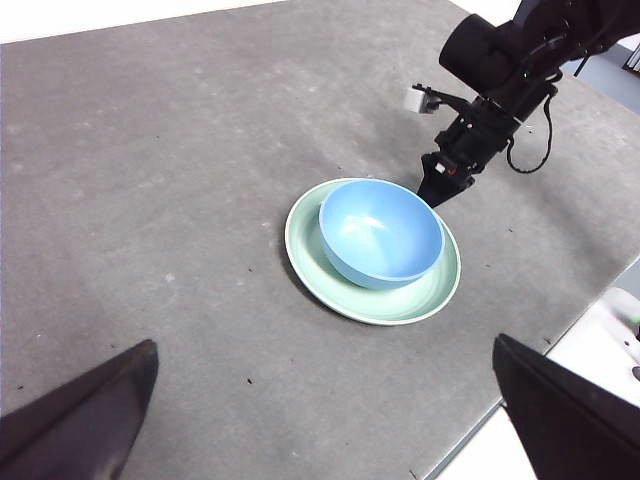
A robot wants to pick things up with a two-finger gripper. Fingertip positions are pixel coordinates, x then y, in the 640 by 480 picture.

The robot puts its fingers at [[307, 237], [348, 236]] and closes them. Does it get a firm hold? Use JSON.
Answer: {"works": true}

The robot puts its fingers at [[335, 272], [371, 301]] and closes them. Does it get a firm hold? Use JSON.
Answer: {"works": false, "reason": "finger_hits_object"}

